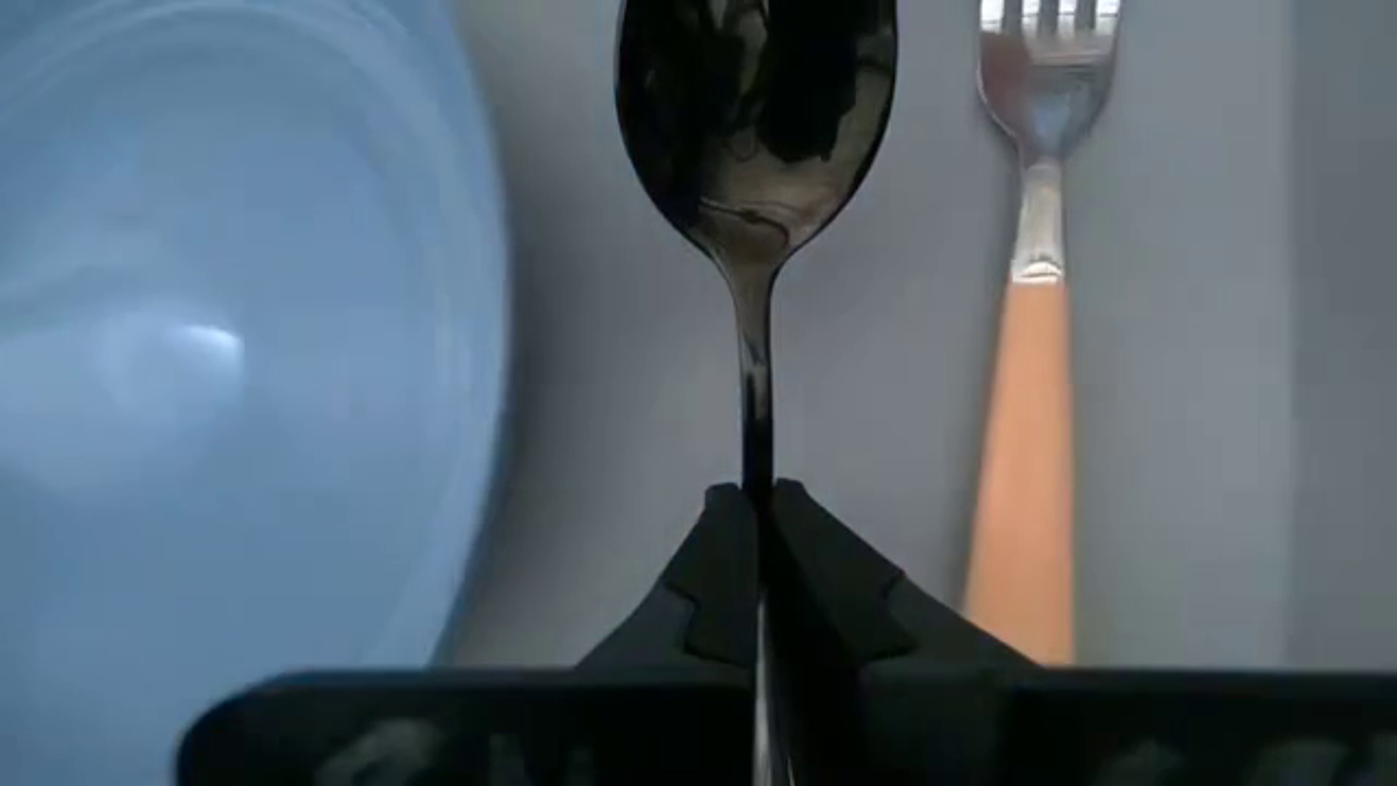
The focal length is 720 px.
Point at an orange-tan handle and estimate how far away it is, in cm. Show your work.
Pixel: (1020, 546)
Edge pixels: (981, 472), (1072, 472)
Apparent size = 1072 - 981 = 91 px
True size ~ 1.6 cm
Depth = focal length * true size / apparent size = 720 * 1.6 / 91 = 12.7 cm
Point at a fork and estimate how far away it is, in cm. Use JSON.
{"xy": [1044, 36], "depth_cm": 13.8}
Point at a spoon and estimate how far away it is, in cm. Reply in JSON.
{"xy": [754, 77], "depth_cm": 10.0}
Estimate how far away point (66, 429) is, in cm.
18.6
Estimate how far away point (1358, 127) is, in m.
0.118
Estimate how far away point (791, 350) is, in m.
0.144
